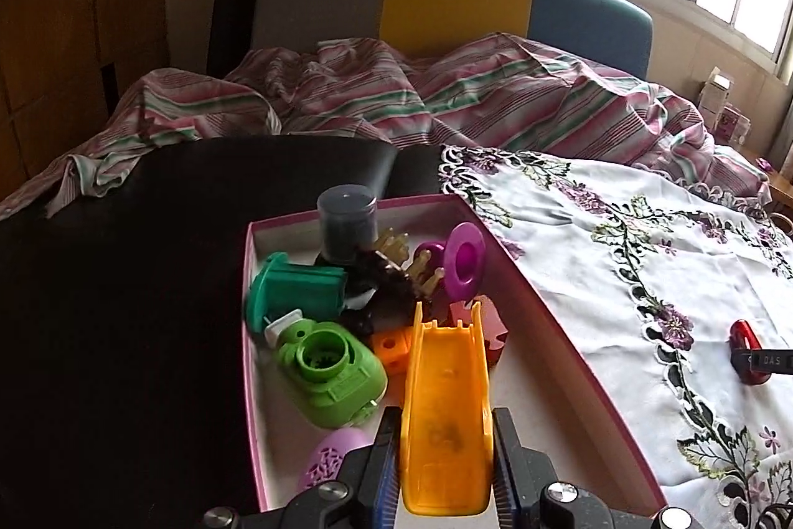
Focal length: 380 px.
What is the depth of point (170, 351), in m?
0.229
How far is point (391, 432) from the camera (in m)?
0.101
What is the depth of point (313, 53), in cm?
74.6
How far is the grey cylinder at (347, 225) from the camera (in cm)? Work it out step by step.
Actual size ≈ 4.0 cm
Opposite edges: (320, 226), (377, 224)
Apparent size = sqrt((377 - 320)^2 + (226 - 224)^2) = 57 px
Distance from the camera = focal length * actual size / apparent size = 380 * 4.0 / 57 = 26.7 cm
